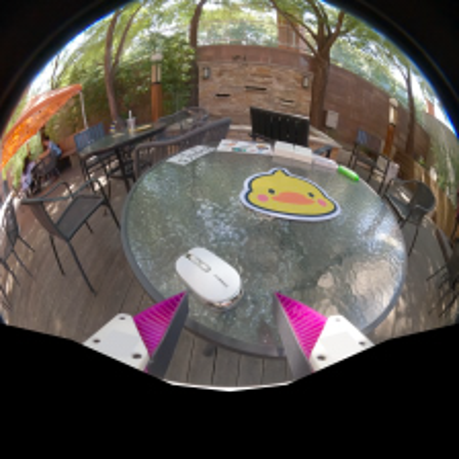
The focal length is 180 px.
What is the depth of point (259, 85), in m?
2.95
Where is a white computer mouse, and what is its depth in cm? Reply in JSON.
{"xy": [218, 285], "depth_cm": 21.2}
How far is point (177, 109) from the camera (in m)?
2.99
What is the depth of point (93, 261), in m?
1.07
